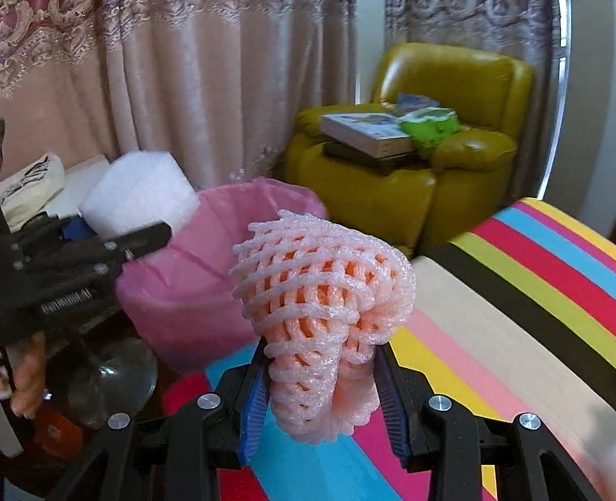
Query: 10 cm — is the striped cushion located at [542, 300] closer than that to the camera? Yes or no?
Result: no
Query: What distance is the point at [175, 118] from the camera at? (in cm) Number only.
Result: 96.8
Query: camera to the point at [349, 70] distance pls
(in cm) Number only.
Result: 142.6
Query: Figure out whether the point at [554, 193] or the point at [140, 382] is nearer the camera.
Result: point at [140, 382]
